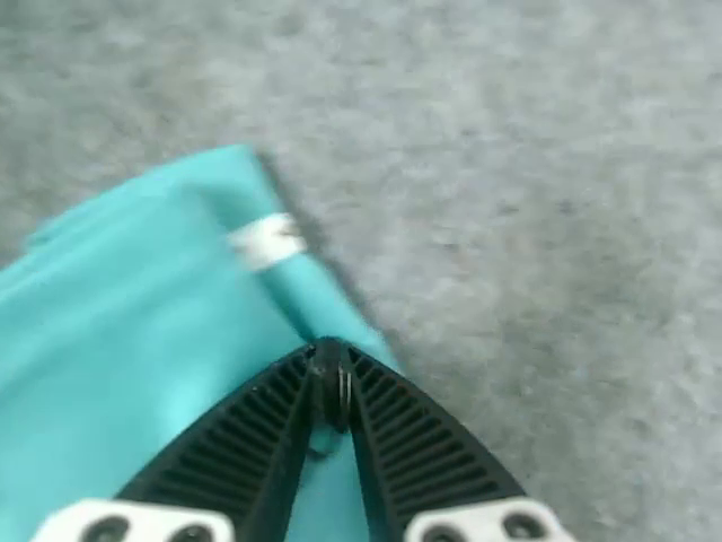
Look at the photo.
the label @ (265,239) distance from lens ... 12.2 centimetres
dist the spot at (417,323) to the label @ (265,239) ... 4.6 centimetres
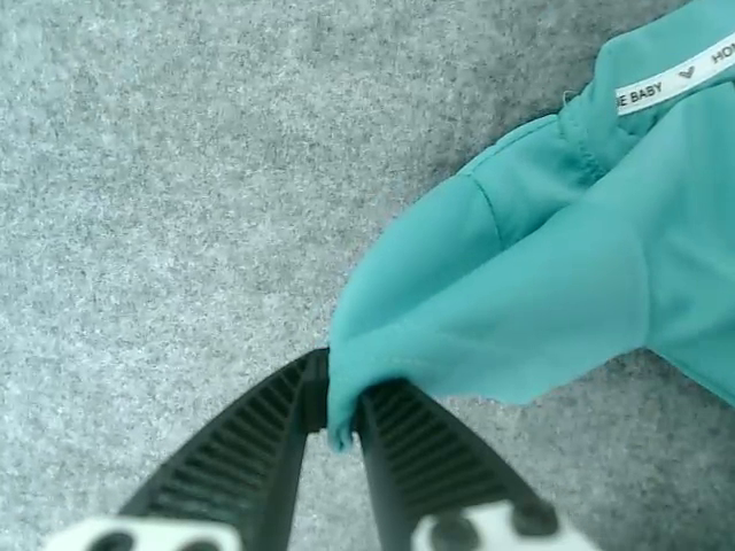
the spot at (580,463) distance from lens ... 21.9 centimetres
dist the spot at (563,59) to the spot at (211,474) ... 18.8 centimetres
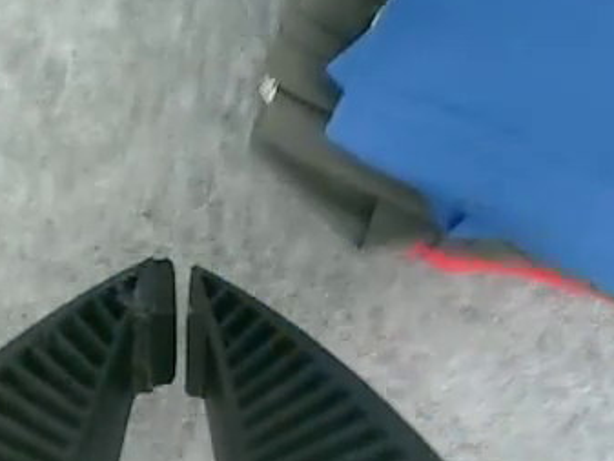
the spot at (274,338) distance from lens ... 11.6 centimetres
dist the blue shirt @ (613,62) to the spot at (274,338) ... 10.8 centimetres
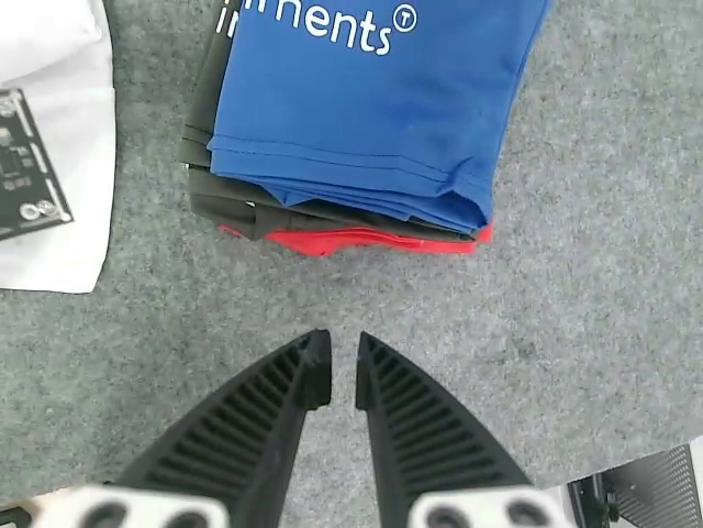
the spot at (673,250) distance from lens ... 35.5 centimetres
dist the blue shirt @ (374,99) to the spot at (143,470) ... 19.9 centimetres
